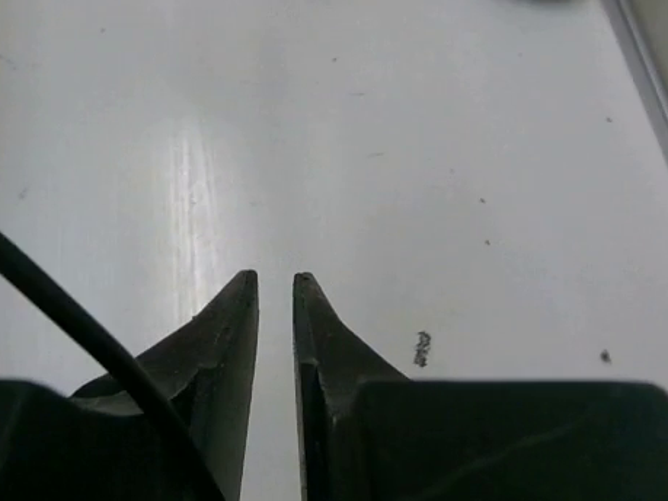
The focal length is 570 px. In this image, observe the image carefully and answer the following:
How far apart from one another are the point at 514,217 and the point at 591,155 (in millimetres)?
122

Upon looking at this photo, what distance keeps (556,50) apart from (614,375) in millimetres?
338

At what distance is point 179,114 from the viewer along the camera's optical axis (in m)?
0.479

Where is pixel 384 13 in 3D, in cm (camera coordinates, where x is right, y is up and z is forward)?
(5.2, 24.1, 57.2)

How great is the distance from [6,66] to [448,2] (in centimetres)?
43.8

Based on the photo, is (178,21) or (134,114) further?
(178,21)

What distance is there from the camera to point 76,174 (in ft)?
1.444

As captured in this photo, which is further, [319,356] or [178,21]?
[178,21]

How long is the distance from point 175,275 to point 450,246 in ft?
0.773

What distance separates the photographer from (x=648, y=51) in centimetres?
65.8

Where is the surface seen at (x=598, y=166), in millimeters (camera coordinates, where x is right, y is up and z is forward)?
(263, 84, 580)

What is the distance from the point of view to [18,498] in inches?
1.28

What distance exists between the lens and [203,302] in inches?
17.19

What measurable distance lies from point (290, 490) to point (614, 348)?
1.005ft

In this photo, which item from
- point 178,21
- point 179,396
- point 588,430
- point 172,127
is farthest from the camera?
point 178,21

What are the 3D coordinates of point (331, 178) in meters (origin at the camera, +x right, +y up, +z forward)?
(-0.003, 0.063, 0.498)

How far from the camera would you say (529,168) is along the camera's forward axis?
557mm

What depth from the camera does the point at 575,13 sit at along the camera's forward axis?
25.26 inches

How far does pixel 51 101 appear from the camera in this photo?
0.453 metres

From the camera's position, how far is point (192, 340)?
0.096m

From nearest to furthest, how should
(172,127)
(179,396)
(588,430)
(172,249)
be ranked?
(588,430)
(179,396)
(172,249)
(172,127)

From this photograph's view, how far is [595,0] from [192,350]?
72.0 centimetres
